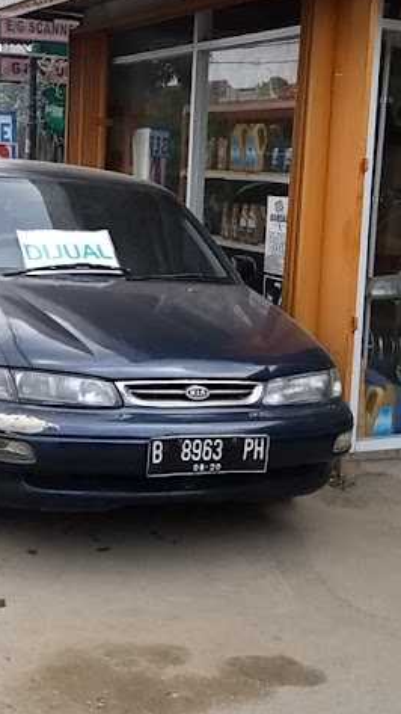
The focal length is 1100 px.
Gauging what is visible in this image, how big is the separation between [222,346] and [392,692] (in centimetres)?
154

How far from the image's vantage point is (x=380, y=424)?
6301mm

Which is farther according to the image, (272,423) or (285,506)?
(285,506)

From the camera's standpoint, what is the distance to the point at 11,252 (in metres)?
5.13

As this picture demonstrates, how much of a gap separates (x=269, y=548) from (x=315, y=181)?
6.97ft

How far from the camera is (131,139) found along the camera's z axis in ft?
30.9

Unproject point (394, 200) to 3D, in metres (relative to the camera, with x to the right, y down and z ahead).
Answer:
(1.13, -0.91, 6.35)

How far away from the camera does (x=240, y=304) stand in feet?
16.9

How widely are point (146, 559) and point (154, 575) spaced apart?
0.51 ft

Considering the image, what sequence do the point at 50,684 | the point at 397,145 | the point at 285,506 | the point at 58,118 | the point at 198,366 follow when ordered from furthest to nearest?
the point at 58,118 → the point at 397,145 → the point at 285,506 → the point at 198,366 → the point at 50,684

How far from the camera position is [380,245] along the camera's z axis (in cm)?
627

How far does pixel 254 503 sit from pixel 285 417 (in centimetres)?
75

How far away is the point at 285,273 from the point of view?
243 inches

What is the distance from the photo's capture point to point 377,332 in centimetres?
641

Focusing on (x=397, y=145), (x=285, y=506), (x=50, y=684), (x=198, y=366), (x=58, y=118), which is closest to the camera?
(x=50, y=684)

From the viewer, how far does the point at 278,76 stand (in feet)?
22.2

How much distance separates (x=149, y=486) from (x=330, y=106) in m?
2.59

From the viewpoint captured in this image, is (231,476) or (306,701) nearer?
(306,701)

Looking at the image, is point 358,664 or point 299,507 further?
point 299,507

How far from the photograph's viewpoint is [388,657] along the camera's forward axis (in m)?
3.82

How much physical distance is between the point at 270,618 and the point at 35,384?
3.98 feet

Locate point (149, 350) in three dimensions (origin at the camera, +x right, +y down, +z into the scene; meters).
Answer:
(-0.20, -0.03, 4.35)

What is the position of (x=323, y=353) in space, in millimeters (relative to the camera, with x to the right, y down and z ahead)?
(531, -14, 4770)
